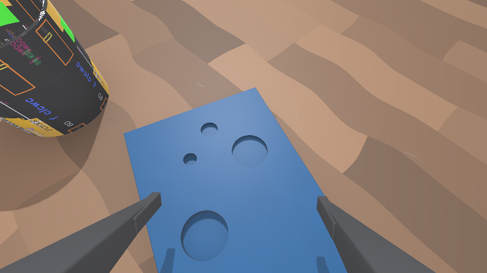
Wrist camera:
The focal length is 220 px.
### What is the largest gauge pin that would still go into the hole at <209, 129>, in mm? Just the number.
16

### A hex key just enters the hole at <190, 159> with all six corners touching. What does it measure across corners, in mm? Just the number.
12

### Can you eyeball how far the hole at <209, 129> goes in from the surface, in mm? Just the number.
4

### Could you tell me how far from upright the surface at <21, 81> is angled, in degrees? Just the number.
2

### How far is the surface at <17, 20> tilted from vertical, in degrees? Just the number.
2

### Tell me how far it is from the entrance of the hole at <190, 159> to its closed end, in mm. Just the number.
6

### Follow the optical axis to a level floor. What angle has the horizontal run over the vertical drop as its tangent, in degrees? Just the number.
30

